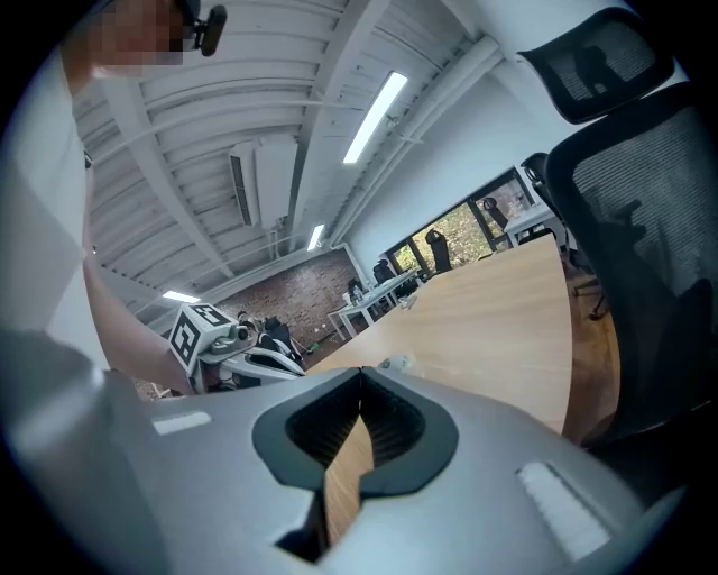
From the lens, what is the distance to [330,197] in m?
3.314

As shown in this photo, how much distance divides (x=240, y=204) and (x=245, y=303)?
2886mm

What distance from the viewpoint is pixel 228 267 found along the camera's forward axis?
3.150m

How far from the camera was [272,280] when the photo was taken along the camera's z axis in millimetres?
4219

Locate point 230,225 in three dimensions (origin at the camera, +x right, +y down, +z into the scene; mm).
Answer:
(-2209, -1016, 2361)

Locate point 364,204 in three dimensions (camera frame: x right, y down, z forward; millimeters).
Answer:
(49, -1653, 3296)

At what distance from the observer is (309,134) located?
4.792 ft

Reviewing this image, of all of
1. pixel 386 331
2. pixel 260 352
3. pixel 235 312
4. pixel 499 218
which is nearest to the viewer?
pixel 260 352

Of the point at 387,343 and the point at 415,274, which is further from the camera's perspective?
the point at 415,274

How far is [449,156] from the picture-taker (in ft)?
6.701

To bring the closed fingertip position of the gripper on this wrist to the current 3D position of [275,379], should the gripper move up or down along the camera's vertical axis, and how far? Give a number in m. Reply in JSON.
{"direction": "down", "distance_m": 0.050}

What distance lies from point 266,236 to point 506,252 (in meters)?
3.874

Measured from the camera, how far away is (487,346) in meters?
0.292

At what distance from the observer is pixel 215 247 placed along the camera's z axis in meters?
2.471

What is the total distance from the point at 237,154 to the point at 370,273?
4209 millimetres

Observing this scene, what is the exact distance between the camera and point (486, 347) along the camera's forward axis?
0.293 metres

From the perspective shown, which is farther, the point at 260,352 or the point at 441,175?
the point at 441,175

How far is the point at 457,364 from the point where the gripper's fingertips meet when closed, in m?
0.302

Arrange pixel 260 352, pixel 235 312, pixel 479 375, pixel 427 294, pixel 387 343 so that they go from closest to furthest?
pixel 260 352 < pixel 479 375 < pixel 387 343 < pixel 427 294 < pixel 235 312

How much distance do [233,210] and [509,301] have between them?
318.2cm

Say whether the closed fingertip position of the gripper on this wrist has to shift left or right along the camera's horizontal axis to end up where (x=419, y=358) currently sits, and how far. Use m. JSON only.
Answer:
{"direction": "right", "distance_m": 0.152}

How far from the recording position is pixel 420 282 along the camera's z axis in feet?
7.635

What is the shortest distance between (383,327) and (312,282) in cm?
416.1

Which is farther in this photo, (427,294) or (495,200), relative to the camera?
(495,200)

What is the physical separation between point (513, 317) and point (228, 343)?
537mm

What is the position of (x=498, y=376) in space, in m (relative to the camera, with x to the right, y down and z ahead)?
(0.224, 0.150, 0.213)

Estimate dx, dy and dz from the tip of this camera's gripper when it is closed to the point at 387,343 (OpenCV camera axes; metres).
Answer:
(0.099, 0.152, 0.477)
